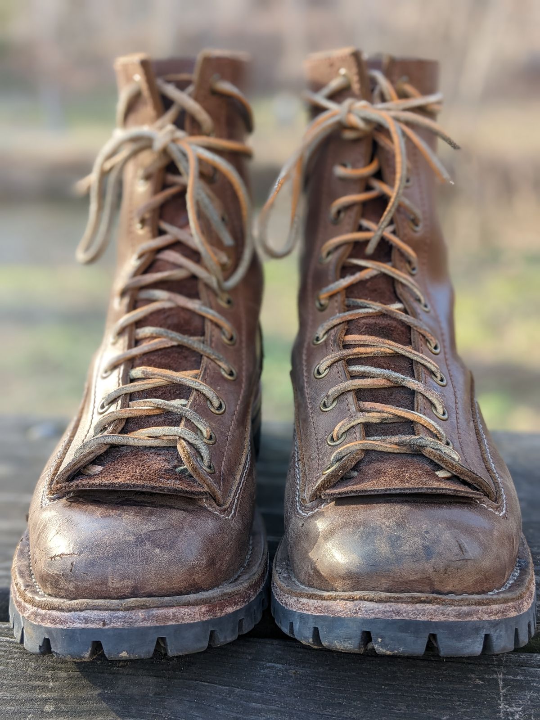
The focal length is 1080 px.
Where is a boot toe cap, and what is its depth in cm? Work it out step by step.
Location: (403, 549)
Edge pixels: (289, 546), (515, 551)
Apparent size = sqrt((515 - 289)**2 + (551 - 546)**2) = 226 px
True size ~ 9.8 cm
Distance = focal length * true size / apparent size = 1080 * 9.8 / 226 = 46.8 cm
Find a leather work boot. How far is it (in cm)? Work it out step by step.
Location: (158, 393)
Edge pixels: (128, 657), (206, 52)
Apparent size = sqrt((206 - 128)**2 + (657 - 52)**2) = 610 px
True size ~ 29.5 cm
Distance = focal length * true size / apparent size = 1080 * 29.5 / 610 = 52.2 cm
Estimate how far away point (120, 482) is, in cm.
47.4
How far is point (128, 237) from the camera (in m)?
0.60
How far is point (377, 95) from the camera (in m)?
0.59
